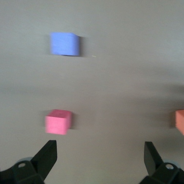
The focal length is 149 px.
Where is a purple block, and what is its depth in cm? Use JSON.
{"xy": [65, 43], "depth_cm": 40.6}
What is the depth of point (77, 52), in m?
0.459
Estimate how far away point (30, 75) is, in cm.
48.9
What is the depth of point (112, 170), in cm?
58.2
